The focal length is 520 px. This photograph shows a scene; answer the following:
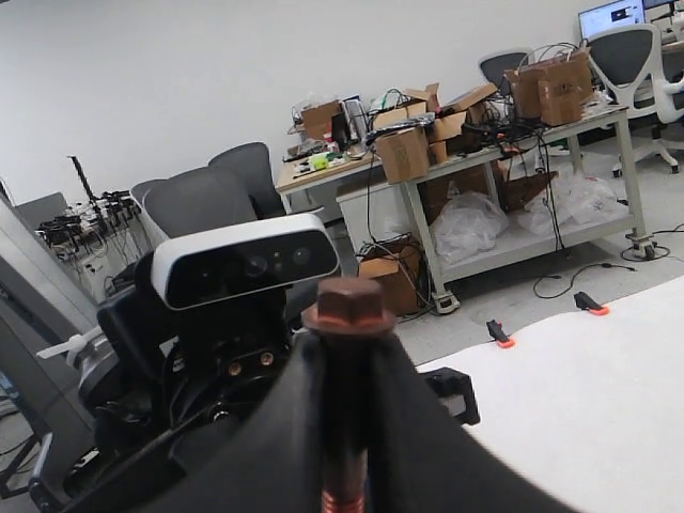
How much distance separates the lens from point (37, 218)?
11.668 feet

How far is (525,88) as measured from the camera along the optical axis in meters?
2.21

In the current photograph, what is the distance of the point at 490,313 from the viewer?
2.14 meters

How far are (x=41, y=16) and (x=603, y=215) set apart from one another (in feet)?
11.60

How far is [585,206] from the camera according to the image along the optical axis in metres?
2.26

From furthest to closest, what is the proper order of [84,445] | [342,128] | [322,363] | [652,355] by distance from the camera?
[342,128] → [652,355] → [84,445] → [322,363]

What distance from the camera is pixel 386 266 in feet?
8.13

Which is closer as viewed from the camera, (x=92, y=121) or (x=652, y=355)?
(x=652, y=355)

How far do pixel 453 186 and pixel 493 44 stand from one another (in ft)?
4.83

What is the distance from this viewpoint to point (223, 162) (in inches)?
136.90

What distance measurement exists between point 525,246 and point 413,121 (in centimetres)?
74.1

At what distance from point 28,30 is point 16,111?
1.758 ft

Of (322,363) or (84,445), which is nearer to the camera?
(322,363)

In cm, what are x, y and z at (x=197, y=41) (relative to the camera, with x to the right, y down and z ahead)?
(-99.2, -126.6, 345.6)

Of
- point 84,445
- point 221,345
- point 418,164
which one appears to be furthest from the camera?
point 418,164

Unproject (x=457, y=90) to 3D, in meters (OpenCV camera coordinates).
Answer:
(0.754, -0.983, 3.590)

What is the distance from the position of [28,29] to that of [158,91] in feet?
2.92

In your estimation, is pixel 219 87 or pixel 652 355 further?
pixel 219 87

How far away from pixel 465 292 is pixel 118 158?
259.1 centimetres

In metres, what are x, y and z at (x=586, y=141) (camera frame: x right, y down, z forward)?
(1.640, -0.633, 3.619)

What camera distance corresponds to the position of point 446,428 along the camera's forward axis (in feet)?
0.27

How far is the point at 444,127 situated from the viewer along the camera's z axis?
2.20 metres

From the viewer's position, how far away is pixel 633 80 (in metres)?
2.87
